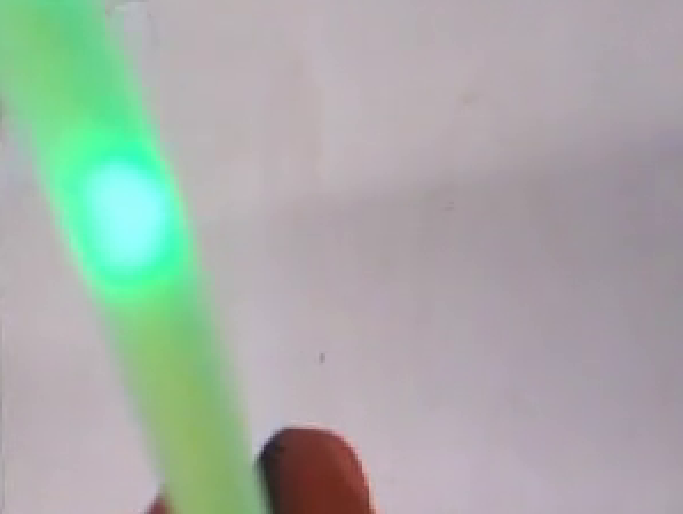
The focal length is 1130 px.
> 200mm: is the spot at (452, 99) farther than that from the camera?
yes
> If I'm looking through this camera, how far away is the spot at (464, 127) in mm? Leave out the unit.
270
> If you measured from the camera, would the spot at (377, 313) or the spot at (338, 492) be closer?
spot at (338, 492)
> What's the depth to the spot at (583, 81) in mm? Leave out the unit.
261
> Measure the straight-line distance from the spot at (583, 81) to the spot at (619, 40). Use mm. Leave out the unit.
12
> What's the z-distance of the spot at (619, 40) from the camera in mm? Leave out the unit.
259
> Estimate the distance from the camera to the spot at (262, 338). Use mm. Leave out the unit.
283
